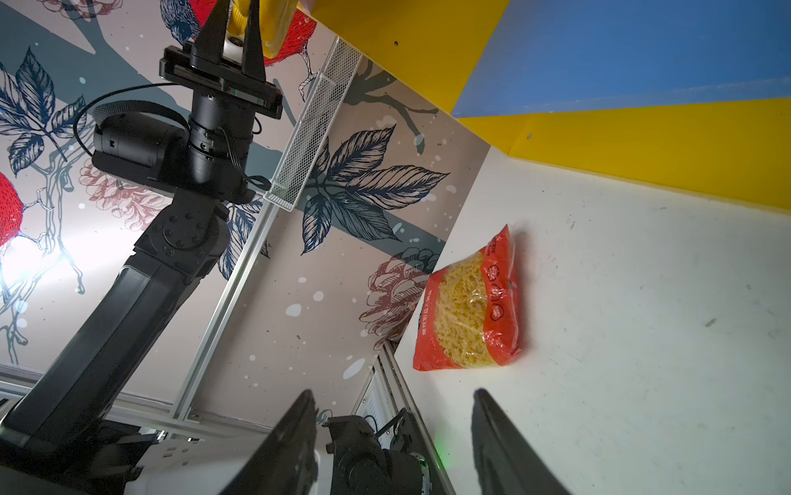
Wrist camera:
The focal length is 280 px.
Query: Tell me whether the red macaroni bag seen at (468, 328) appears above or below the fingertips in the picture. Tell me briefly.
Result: The red macaroni bag seen at (468, 328) appears above the fingertips in the picture.
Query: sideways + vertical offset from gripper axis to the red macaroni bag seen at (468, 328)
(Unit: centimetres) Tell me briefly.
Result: You'd move 10.6 centimeters to the right and 18.3 centimeters down.
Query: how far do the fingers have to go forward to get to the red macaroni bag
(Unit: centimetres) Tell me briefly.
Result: That'd be 22.9 centimeters.
